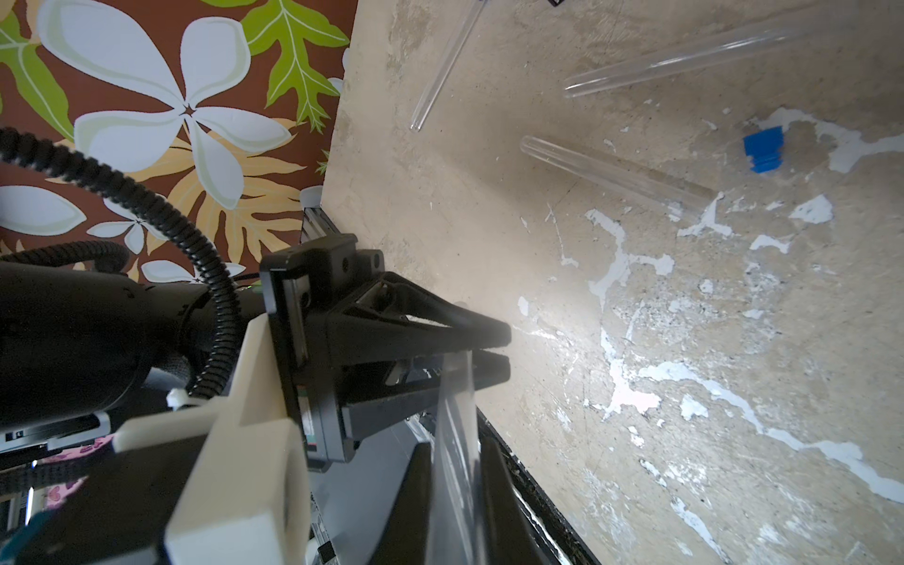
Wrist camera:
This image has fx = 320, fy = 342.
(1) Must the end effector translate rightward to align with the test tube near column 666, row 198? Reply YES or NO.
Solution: YES
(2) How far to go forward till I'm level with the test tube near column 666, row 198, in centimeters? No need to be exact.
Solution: Approx. 15 centimeters
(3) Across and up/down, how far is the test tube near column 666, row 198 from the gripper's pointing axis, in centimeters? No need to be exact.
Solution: 14 centimeters to the right; 4 centimeters up
